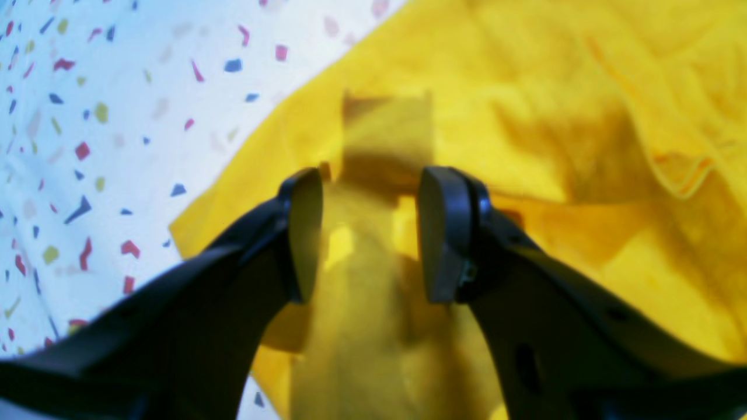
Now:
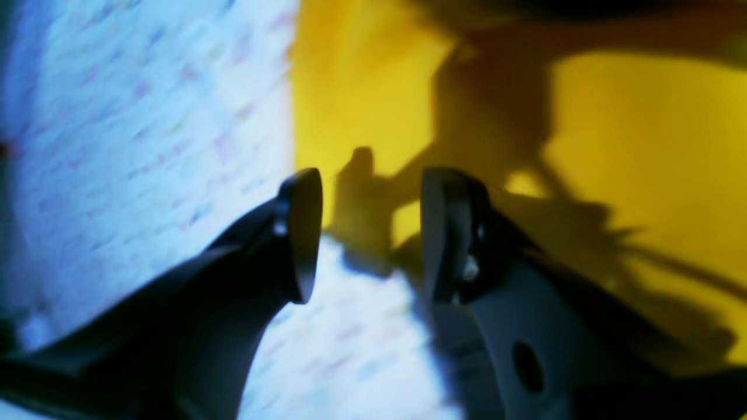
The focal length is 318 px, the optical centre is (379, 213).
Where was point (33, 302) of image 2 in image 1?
out of view
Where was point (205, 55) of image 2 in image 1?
[31, 256]
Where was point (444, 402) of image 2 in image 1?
out of view
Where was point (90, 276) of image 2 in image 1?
out of view
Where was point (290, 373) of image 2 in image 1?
out of view
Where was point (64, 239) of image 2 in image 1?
out of view
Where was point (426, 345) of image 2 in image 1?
out of view
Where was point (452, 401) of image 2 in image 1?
out of view
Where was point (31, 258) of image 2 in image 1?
out of view
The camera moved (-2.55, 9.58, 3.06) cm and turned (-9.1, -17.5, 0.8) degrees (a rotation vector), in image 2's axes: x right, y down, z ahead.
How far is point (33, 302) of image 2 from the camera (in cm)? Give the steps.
Match in image 1: out of view, so can't triangulate
Estimated depth ≈ 53.2 cm
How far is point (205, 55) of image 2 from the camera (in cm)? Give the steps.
Match in image 1: (31, 256)
Lens distortion: too large to triangulate
Estimated depth ≈ 20.2 cm
